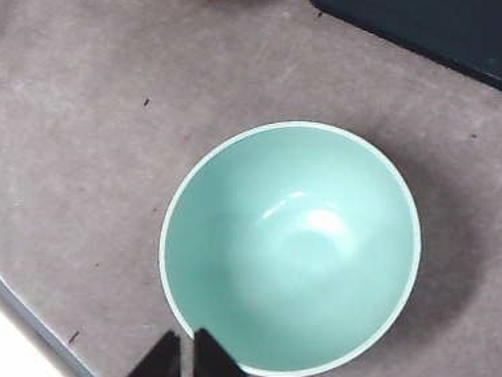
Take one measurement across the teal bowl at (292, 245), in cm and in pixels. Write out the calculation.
Real size ≈ 11.8 cm
Edges: (183, 182), (400, 312)
Size in pixels = √((400 − 183)² + (312 − 182)²) = 253 px
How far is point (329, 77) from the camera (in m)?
0.35
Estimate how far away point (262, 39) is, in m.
0.38
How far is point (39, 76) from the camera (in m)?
0.45
